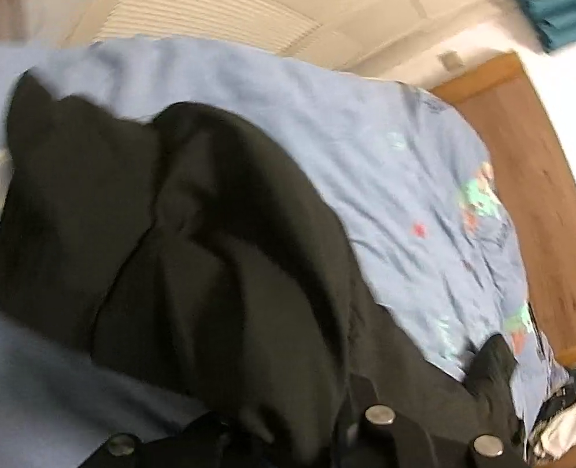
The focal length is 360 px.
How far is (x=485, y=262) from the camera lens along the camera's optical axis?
106.0cm

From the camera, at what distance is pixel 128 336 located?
0.281 ft

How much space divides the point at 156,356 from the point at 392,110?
31.34 inches

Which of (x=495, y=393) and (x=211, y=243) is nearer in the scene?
(x=211, y=243)

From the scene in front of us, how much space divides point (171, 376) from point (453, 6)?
1604mm

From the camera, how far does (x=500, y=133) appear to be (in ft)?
4.272

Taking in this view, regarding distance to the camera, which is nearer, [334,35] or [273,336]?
[273,336]

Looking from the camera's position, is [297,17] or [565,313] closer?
[297,17]

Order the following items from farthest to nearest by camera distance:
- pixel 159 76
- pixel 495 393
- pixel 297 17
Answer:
pixel 297 17 > pixel 495 393 > pixel 159 76

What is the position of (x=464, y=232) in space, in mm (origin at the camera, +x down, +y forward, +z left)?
(-9, 931, -505)

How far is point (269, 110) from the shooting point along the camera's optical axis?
1.079 feet

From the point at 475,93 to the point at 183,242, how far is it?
161.1cm

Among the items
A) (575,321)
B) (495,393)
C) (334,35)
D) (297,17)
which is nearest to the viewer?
(495,393)

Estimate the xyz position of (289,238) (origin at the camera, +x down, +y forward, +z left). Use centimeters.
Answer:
(0.1, 8.4, 0.0)

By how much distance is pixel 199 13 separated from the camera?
65.6 cm

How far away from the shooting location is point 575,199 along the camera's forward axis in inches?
46.77

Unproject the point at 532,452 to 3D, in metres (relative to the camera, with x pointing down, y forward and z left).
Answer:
(1.132, 1.262, -1.270)

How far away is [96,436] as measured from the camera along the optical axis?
12.7 centimetres

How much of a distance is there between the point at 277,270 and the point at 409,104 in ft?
3.348

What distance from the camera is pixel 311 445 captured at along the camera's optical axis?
7.1 cm

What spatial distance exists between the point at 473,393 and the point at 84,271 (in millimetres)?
528

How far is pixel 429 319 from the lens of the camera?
457mm

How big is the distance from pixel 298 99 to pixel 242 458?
380 millimetres
